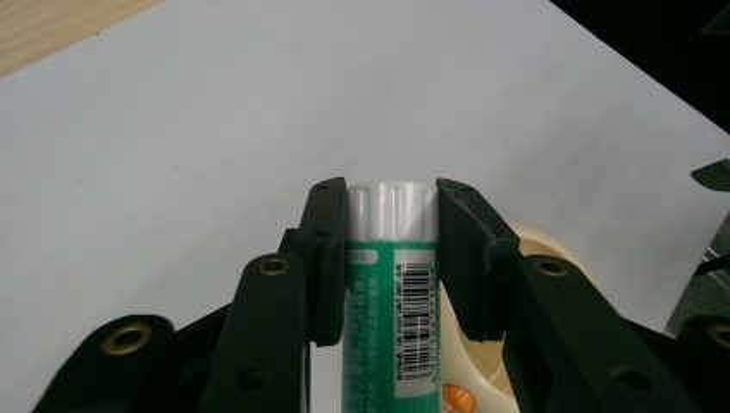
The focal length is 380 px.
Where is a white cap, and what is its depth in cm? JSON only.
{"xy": [393, 207], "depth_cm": 9.1}
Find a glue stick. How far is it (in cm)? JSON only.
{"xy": [391, 345], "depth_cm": 8.3}
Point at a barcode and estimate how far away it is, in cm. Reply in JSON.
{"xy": [417, 338], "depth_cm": 8.5}
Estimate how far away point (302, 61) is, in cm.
33.5
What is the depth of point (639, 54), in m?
0.617
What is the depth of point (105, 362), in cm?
5.5
